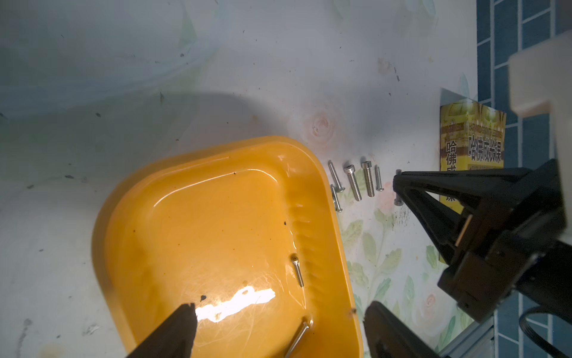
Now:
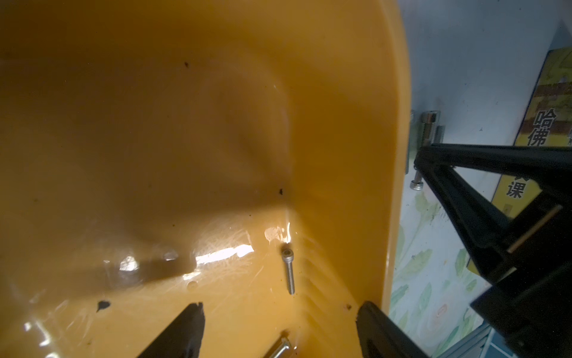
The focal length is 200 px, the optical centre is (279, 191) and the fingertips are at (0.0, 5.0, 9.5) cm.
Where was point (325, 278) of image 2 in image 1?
[321, 269]
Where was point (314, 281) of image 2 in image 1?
[315, 274]
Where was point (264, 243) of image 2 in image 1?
[280, 255]
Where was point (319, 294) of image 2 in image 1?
[320, 281]
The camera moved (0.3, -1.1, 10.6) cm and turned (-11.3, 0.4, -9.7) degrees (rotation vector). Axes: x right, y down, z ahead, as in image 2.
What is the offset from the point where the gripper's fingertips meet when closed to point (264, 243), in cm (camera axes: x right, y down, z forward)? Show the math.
Same point in image 1: (280, 255)
Lens distortion: small, but non-square pixels can throw off triangulation
Depth by eye ≈ 13.2 cm
Right of the camera ≈ -1.0 cm
Down from the camera ≈ 3.2 cm
From the fingertips = (right, down, depth) - fingertips = (-1.0, 3.2, 13.2) - (0.0, 5.0, 9.5) = (-1.0, -1.8, 3.7) cm
Would the fingertips close on that exact spot? no
